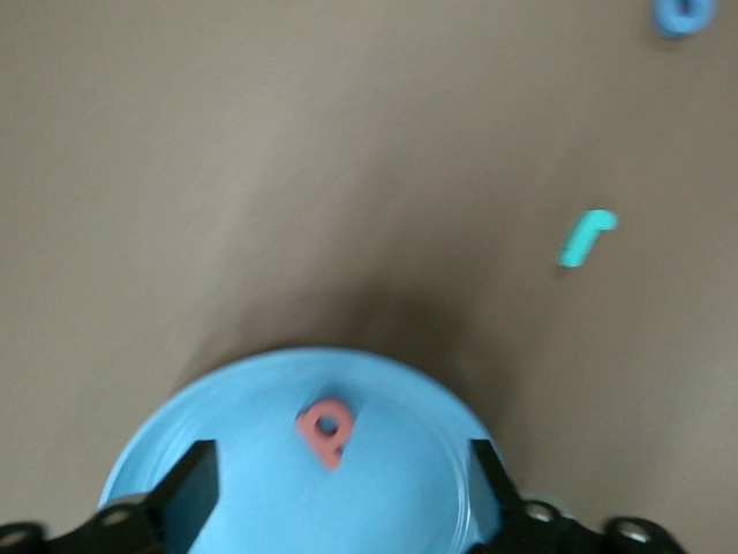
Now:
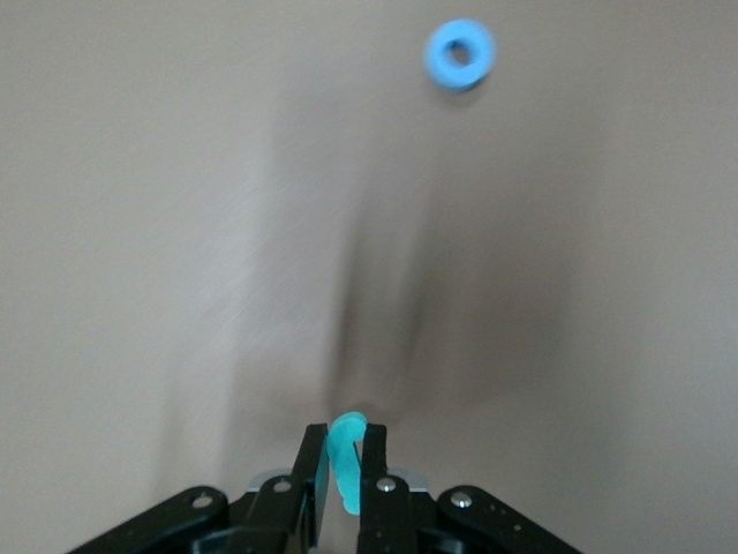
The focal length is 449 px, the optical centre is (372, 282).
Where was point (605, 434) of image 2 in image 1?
[673, 339]
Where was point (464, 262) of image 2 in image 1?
[625, 173]
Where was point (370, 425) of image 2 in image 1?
on the gripper
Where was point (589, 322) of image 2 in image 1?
[694, 252]
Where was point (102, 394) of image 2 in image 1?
[317, 177]
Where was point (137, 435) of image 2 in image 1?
[334, 221]
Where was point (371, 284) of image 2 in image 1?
[554, 165]
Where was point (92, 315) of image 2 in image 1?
[333, 110]
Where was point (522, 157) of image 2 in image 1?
[697, 108]
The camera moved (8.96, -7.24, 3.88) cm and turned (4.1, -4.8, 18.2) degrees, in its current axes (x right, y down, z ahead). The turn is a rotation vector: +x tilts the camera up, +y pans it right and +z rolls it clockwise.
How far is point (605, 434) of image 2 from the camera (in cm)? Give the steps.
In image 1: (673, 339)
Lens distortion: small
With the camera's turn undone = (673, 339) rotated by (-4.1, 4.8, -18.2) degrees = (740, 266)
Parallax in y = 266 - 434 = -168 px
Pixels from centre = 266 - 282 = -16 px
Depth = (focal length * move down - pixels from centre * move ahead) / parallax = (449 * (-7.24) - (-16) * 3.88) / (-168) = (-3250.76 - (-62.08)) / (-168) = -3188.68 / (-168) = 19.0 cm
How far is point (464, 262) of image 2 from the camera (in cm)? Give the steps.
In image 1: (625, 173)
Lens distortion: small
With the camera's turn undone = (625, 173) rotated by (-4.1, 4.8, -18.2) degrees = (626, 121)
Parallax in x = 626 - 464 = 162 px
Pixels from centre = 626 - 372 = 254 px
Depth = (focal length * move right - pixels from centre * move ahead) / parallax = (449 * 8.96 - 254 * 3.88) / 162 = (4023.04 - 985.52) / 162 = 3037.52 / 162 = 18.8 cm
